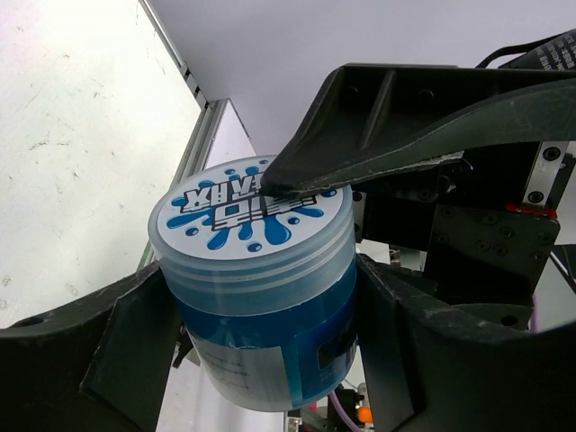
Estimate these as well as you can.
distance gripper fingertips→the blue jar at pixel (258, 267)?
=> around 6.2 centimeters
